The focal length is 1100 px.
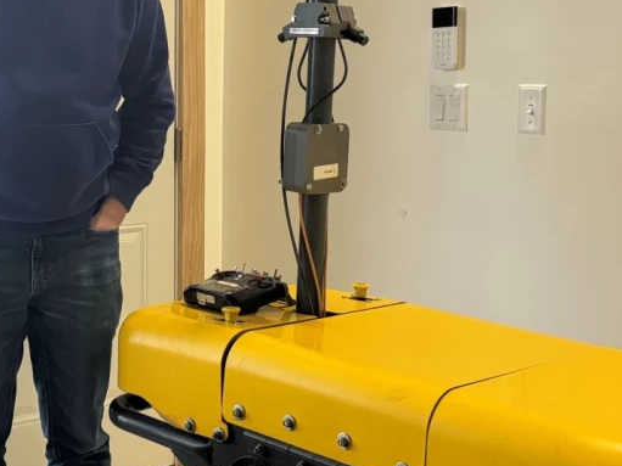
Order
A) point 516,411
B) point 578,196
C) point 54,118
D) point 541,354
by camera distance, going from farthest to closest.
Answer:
point 578,196 > point 54,118 > point 541,354 > point 516,411

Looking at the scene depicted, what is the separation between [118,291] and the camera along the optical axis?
2174 mm

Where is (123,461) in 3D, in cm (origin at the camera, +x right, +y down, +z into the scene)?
(-56, 68, 324)

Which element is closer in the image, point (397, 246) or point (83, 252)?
point (83, 252)

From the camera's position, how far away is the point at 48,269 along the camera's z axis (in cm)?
204

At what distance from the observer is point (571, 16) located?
248 centimetres

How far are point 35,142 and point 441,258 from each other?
45.8 inches

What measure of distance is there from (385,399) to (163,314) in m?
0.48

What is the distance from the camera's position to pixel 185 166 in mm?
3235

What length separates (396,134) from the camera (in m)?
2.83

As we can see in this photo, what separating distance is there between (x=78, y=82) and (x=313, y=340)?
28.7 inches

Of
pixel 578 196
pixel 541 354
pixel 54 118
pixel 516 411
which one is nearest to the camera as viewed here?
pixel 516 411

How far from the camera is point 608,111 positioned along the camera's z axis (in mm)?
2433

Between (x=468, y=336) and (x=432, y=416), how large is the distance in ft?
1.04

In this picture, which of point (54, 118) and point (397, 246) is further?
point (397, 246)

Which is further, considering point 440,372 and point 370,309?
point 370,309

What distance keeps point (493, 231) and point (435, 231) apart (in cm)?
17

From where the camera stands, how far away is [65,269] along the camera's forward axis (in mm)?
2055

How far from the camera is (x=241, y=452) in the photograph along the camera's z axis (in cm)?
166

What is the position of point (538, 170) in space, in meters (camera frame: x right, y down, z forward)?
(0.50, -0.14, 2.55)

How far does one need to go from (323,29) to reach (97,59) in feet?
1.71

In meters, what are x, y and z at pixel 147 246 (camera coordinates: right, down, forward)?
(-0.48, 0.04, 3.20)

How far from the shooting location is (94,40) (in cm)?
205
